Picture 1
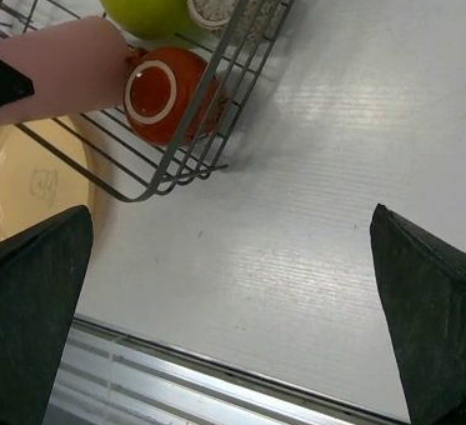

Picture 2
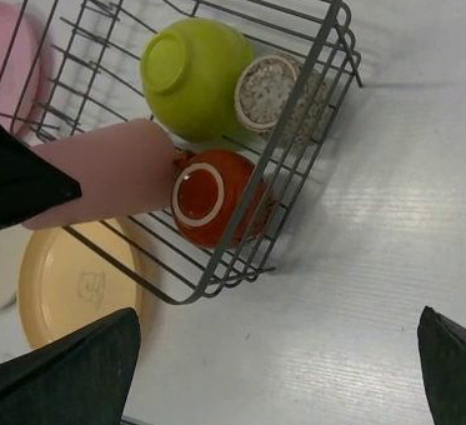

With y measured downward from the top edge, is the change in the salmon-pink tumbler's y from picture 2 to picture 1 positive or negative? Negative
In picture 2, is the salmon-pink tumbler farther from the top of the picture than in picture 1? Yes
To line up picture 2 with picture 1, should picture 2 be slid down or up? Up
